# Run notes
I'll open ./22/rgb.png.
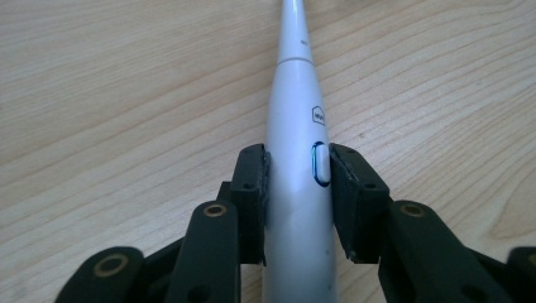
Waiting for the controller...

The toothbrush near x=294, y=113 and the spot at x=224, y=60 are 7.6 centimeters apart.
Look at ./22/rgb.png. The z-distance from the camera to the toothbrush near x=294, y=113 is 9.2 centimeters.
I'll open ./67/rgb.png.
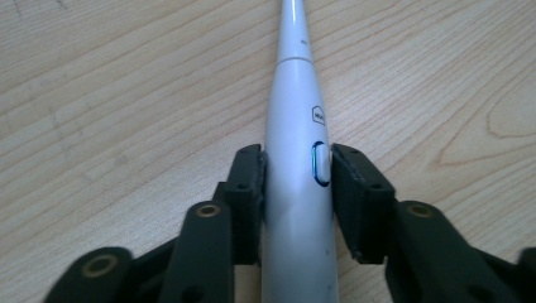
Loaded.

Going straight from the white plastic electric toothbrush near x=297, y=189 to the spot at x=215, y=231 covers 3.2 centimeters.
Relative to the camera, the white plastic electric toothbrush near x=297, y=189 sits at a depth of 8.4 centimeters.
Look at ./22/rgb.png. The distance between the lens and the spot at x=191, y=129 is 13.6 centimeters.
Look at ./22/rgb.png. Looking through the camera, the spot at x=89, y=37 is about 15.7 centimeters away.
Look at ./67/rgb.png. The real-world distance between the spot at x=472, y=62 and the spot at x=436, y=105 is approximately 3.0 centimeters.
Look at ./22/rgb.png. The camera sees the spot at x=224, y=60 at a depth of 15.0 centimeters.
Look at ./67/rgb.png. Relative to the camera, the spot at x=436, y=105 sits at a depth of 12.2 centimeters.
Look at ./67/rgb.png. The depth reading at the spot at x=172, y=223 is 11.0 centimeters.
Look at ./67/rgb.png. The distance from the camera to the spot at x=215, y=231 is 6.1 centimeters.
